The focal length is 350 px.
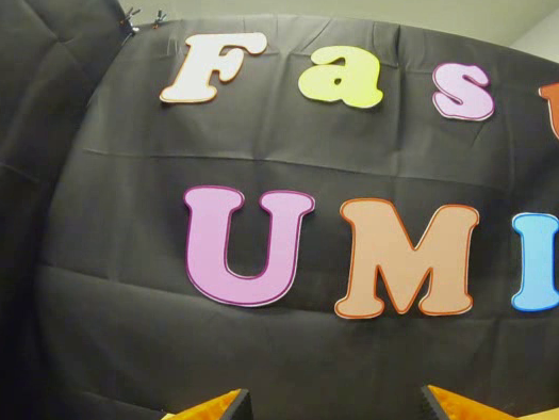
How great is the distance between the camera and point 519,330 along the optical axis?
623 millimetres

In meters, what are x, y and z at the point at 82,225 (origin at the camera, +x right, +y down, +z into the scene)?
(-0.550, 0.039, 0.821)

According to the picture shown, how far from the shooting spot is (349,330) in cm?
69.7

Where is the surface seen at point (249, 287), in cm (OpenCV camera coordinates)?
(-7.2, 19.8, 75.2)

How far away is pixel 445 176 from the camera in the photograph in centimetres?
77.6

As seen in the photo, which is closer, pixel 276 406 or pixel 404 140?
pixel 276 406

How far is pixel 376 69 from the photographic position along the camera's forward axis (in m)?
0.884

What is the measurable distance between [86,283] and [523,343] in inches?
44.70

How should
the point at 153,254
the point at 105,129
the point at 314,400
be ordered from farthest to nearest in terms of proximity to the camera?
the point at 105,129 → the point at 153,254 → the point at 314,400

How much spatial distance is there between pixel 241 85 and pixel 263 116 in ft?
0.492

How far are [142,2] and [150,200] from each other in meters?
2.420

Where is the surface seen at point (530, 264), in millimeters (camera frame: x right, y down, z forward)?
(612, 149, 651)

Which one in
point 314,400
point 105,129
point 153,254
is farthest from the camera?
point 105,129

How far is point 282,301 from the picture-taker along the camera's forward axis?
28.87 inches

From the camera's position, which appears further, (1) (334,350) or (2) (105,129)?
(2) (105,129)

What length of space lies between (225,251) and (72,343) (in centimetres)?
53.2

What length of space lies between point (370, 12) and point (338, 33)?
1.618m

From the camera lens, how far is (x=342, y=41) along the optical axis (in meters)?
0.929

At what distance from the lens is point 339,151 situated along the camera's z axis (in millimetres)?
827

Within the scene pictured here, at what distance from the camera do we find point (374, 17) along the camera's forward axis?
2.132 m

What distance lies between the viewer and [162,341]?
72.2 centimetres

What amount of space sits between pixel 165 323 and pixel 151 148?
524mm
